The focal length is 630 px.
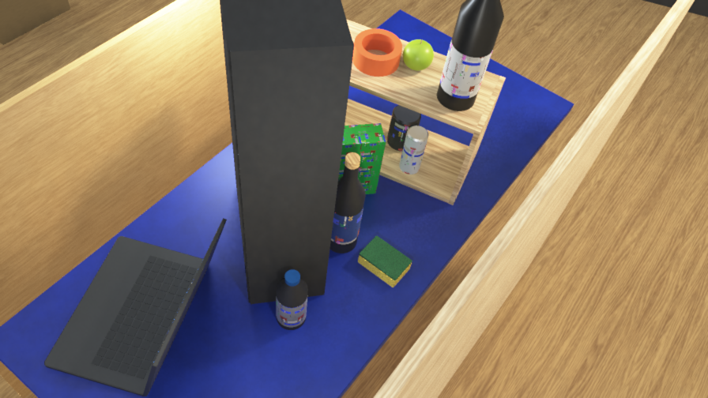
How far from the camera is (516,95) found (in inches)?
73.07

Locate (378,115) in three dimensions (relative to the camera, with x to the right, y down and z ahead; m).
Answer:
(0.068, -0.229, 1.737)

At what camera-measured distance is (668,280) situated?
2521 millimetres

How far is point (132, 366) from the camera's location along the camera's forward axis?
4.137 ft

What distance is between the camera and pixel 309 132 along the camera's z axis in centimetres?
96.5

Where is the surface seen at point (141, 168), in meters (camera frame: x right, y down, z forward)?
(-0.626, -0.089, 1.856)

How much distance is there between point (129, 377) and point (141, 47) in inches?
31.98

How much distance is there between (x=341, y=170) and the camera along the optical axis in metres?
1.49

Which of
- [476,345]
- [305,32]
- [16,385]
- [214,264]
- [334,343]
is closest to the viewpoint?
[305,32]

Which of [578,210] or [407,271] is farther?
[578,210]

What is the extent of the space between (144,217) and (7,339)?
0.38 metres

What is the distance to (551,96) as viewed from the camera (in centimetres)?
186.8

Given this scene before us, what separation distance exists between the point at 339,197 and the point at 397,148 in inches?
15.14

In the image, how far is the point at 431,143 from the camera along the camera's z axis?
1.70 meters

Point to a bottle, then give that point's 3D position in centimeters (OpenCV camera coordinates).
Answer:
[348, 207], at (-1.2, 1.7, 132.9)

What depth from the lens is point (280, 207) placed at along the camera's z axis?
3.635 ft

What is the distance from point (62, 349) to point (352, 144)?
73.8cm

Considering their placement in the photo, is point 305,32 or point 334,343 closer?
point 305,32

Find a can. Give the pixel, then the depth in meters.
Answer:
(401, 125), 1.587 meters

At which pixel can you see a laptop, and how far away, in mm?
[130, 315], 1323 mm
